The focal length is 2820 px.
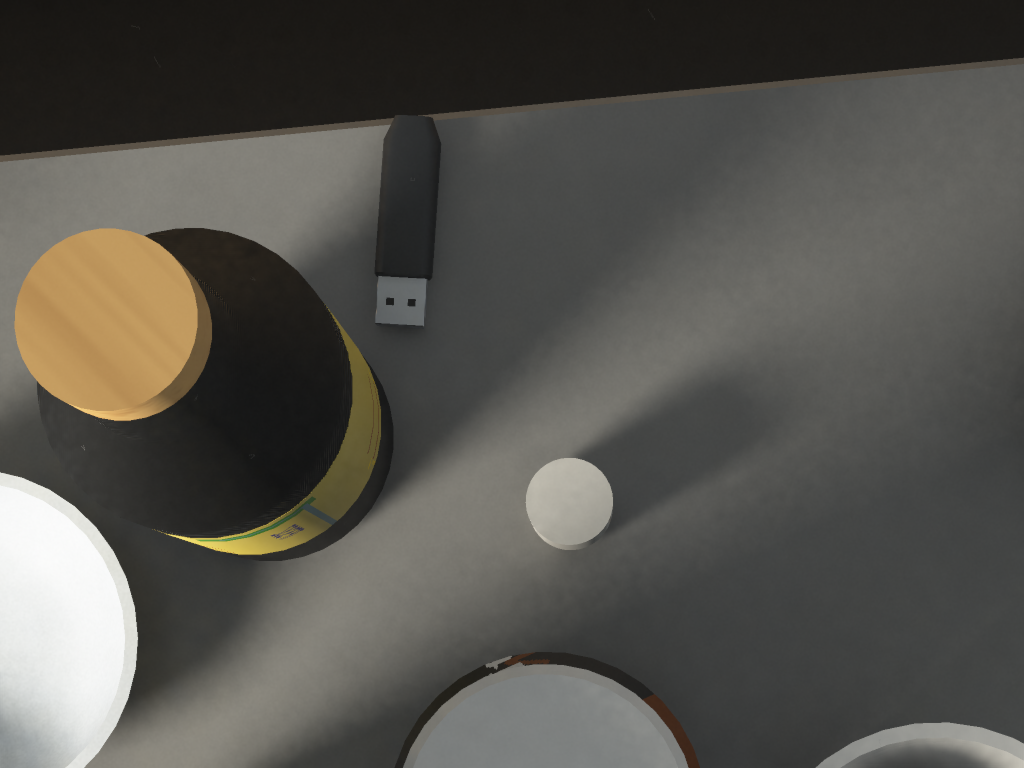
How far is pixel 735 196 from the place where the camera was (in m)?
0.690

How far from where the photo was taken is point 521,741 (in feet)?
1.833

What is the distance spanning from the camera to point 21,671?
0.680m

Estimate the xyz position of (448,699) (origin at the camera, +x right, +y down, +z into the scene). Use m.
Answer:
(-0.013, 0.065, 0.578)

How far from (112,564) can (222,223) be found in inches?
3.58

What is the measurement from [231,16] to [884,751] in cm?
86.9

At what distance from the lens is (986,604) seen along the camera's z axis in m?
0.678

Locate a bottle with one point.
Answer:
(204, 390)

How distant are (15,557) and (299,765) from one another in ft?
0.280

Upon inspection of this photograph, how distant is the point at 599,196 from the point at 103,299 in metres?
0.251

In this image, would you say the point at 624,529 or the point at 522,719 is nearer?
the point at 522,719

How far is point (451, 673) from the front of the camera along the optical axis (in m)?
0.681

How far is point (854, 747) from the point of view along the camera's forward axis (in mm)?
563

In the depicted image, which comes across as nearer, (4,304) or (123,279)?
(123,279)

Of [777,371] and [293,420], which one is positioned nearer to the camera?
[293,420]

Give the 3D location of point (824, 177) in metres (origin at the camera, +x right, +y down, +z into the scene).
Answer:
(0.077, -0.051, 0.690)

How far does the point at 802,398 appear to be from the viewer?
26.96 inches

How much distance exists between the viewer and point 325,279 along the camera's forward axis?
691mm
